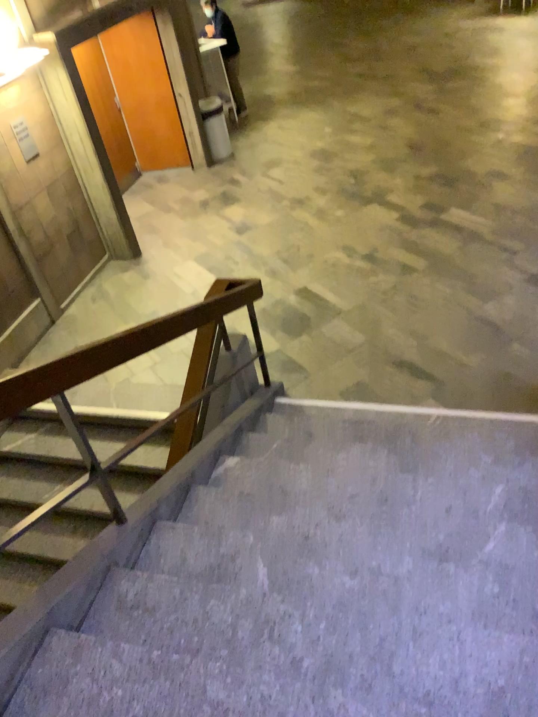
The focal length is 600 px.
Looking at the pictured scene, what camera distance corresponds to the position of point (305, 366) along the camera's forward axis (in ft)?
14.7

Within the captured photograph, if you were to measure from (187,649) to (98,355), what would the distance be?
1.07 m

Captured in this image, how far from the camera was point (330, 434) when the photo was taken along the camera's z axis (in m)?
3.42

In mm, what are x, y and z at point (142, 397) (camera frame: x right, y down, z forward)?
(-976, 367, 4656)

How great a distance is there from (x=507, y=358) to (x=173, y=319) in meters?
2.57

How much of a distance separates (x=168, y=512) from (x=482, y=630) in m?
1.40

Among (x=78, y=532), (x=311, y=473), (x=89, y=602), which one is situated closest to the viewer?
(x=89, y=602)

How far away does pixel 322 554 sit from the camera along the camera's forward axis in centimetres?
230

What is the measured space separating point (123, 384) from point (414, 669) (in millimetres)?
3575

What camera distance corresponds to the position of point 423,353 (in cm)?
440

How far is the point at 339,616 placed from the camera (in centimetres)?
195

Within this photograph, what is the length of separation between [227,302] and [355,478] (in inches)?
44.7

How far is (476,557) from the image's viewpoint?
2211 millimetres

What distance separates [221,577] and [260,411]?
1.67m

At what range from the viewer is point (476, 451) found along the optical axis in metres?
3.05

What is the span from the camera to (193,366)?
10.8 ft

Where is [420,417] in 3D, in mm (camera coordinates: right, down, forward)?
(918, 400, 3580)

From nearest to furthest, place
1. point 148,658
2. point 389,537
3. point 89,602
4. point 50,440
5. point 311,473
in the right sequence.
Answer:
point 148,658
point 89,602
point 389,537
point 311,473
point 50,440

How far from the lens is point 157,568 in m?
2.28

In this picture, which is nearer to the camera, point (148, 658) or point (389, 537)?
point (148, 658)

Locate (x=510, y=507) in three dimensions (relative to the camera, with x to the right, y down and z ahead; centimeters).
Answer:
(103, 66, 253)
